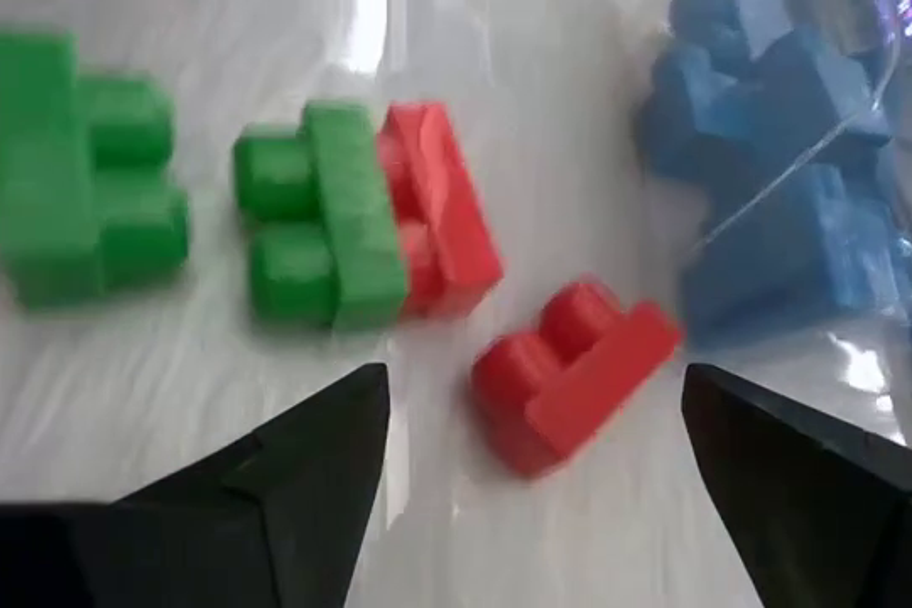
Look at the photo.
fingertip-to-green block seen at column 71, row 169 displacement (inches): 4 to the left, 2 up, 1 forward
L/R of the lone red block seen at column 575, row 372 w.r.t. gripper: right
